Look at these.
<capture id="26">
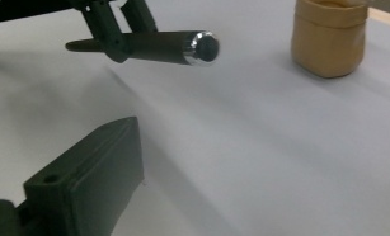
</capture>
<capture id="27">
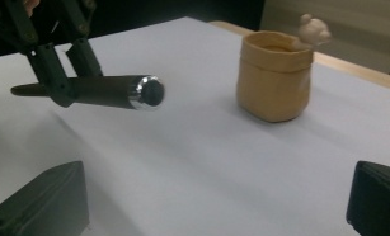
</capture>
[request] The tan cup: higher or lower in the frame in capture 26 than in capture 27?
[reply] higher
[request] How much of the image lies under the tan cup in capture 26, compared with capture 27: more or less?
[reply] more
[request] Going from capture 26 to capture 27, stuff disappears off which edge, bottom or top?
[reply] bottom
